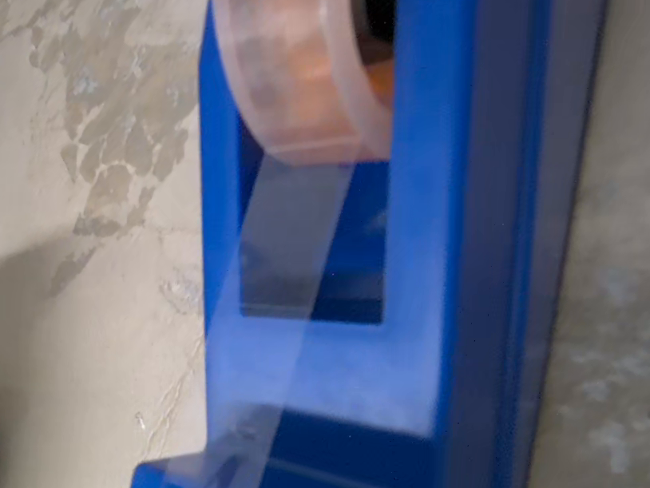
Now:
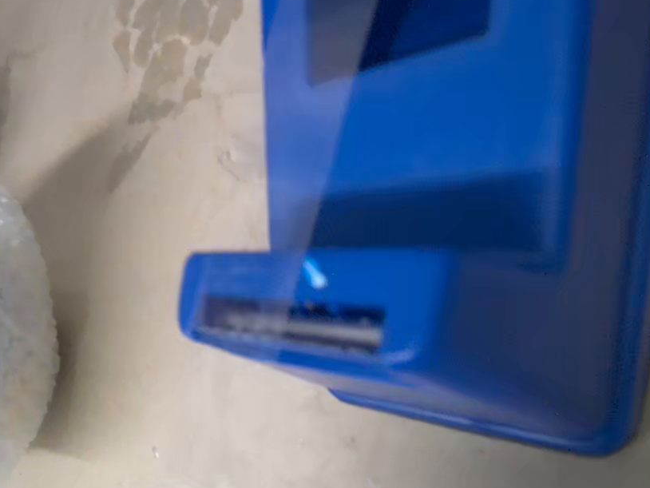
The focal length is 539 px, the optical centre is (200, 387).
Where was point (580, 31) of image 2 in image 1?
[448, 343]
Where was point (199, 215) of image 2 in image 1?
[140, 336]
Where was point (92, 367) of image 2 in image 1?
[31, 465]
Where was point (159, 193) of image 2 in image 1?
[102, 307]
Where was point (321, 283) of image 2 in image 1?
out of view
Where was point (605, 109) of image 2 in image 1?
[469, 388]
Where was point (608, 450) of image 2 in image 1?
out of view
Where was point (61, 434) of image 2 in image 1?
out of view
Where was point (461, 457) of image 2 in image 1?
out of view
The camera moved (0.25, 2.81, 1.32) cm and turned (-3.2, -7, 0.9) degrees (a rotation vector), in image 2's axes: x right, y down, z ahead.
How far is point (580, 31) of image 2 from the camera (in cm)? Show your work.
In image 1: (448, 343)
Lens distortion: small, but non-square pixels can throw off triangulation
Depth by eye ≈ 6.4 cm
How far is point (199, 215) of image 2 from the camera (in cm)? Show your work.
In image 1: (140, 336)
Lens distortion: small, but non-square pixels can throw off triangulation
Depth by eye ≈ 19.3 cm
